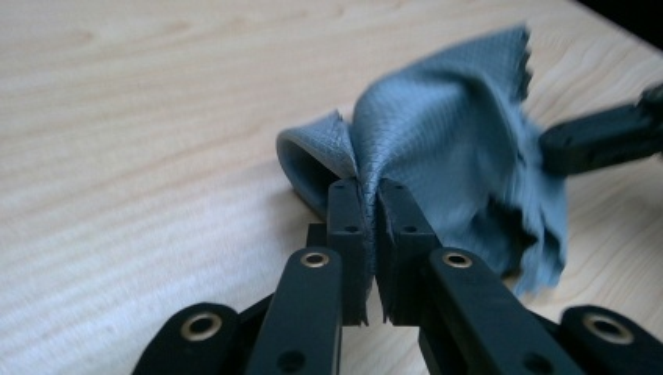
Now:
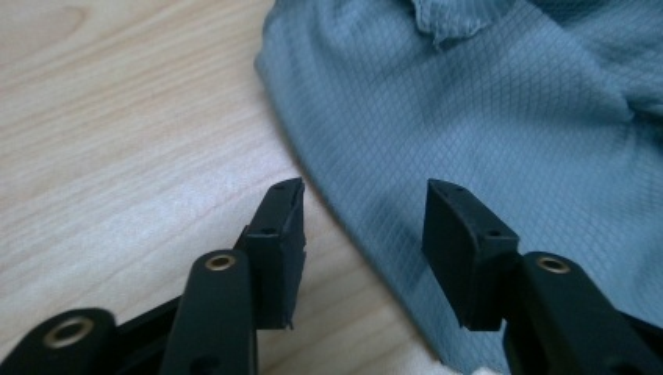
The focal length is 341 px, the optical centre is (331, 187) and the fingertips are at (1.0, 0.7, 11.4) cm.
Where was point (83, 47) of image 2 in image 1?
[86, 54]
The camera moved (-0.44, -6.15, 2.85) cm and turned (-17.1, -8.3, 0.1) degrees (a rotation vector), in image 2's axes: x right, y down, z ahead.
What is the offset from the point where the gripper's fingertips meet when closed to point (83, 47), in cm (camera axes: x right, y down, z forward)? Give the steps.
In image 1: (86, 54)
Lens distortion: small
Corrected for the turn = (86, 54) rotated by (17.1, 8.3, -0.1) degrees = (120, -61)
Shift in y = -61 - 47 = -108 px
Pixels from centre = -61 - 187 = -248 px
Depth = (focal length * move down - pixels from centre * move ahead) / shift = (341 * (-6.15) - (-248) * 2.85) / (-108) = (-2097.15 - (-706.8)) / (-108) = -1390.35 / (-108) = 12.9 cm
Right of the camera ~ -9.5 cm
Down from the camera ~ -5.4 cm
Offset = (right, down, depth) - fingertips = (-9.5, -5.4, 12.9) - (1.0, 0.7, 11.4) = (-10.5, -6.1, 1.5) cm
Between the fingers? no
